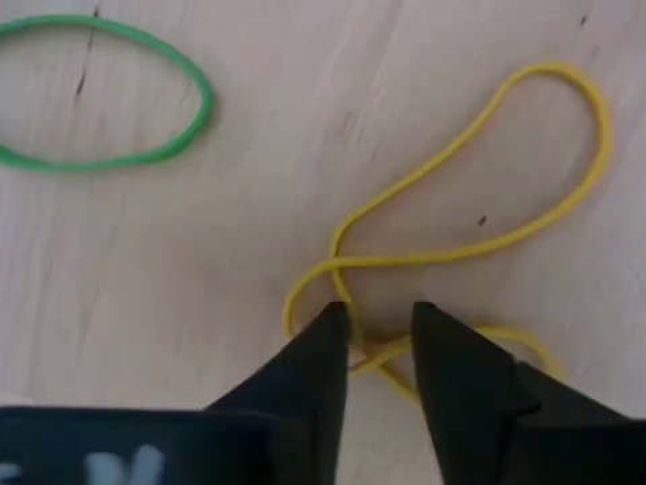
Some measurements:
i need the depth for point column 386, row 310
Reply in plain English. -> The scene depth at point column 386, row 310 is 0.103 m.
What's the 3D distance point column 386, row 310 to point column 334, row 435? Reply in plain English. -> The Euclidean distance from point column 386, row 310 to point column 334, row 435 measures 0.035 m.
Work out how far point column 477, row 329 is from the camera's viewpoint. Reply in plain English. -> In camera coordinates, point column 477, row 329 has a depth of 0.101 m.
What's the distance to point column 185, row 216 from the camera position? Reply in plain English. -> The estimated depth of point column 185, row 216 from the camera is 0.105 m.
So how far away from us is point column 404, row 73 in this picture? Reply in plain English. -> The picture puts point column 404, row 73 at a depth of 0.095 m.
